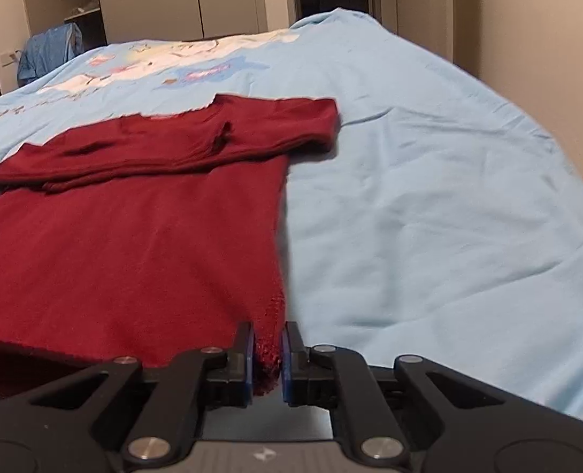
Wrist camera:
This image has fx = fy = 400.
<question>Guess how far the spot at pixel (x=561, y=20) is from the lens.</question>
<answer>Approximately 1.300 meters.</answer>
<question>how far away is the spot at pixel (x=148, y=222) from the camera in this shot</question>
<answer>0.315 meters or so.</answer>
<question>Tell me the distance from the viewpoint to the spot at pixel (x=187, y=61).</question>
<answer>About 1.138 meters from the camera.</answer>
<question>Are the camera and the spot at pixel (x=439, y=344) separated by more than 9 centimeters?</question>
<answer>yes</answer>
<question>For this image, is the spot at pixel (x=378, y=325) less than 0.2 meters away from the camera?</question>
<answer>no</answer>
